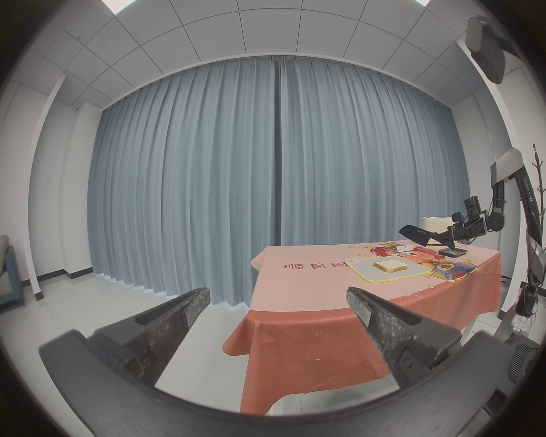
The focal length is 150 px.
Looking at this photo, what's the depth of point <335, 107> in metres? No need to be exact.
=> 1.2
How far is point <180, 159> to point <246, 186> in metres? No need to be exact.
=> 0.7
What is the depth value of point <377, 164> in metres? No need to be exact.
=> 1.2
Depth to point <267, 188>, please. I need it in metres. No need to be exact.
=> 1.2
